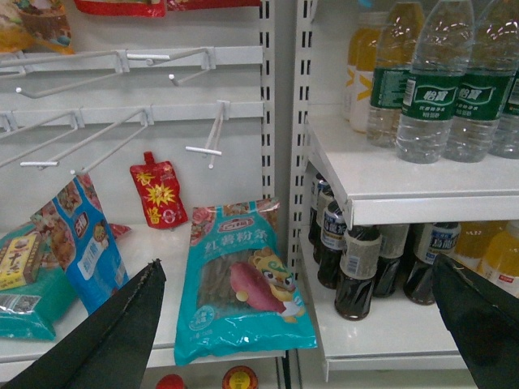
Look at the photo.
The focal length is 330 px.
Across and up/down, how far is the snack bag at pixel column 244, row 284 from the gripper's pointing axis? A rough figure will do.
4 centimetres to the left, 31 centimetres down.
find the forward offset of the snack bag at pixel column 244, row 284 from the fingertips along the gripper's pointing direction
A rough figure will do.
31 centimetres.
